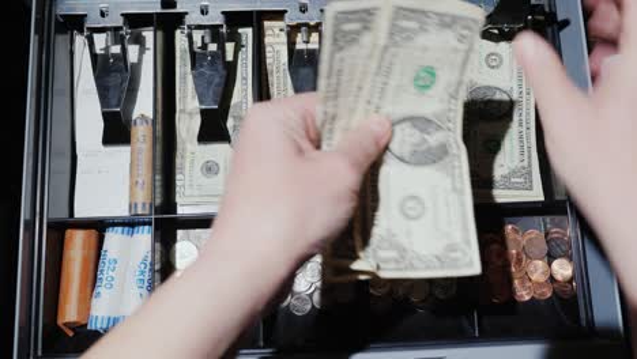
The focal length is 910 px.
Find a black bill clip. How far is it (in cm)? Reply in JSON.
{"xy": [112, 82], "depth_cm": 70.3}
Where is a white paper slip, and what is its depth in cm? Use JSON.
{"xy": [90, 127], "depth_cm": 72.7}
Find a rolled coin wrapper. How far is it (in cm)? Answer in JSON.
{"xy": [76, 278], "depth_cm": 69.2}
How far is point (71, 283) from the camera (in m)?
0.691
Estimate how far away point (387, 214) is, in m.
0.603
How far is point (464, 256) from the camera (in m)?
0.597
